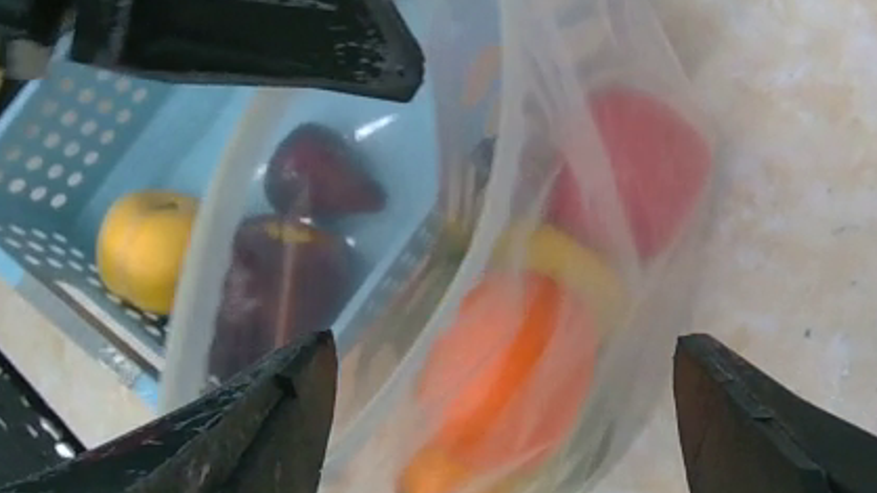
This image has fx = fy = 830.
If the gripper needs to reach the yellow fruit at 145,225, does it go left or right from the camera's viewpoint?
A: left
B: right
A
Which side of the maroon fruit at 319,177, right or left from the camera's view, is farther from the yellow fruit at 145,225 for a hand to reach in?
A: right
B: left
A
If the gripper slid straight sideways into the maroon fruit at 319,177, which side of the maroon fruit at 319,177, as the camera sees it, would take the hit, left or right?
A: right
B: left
A
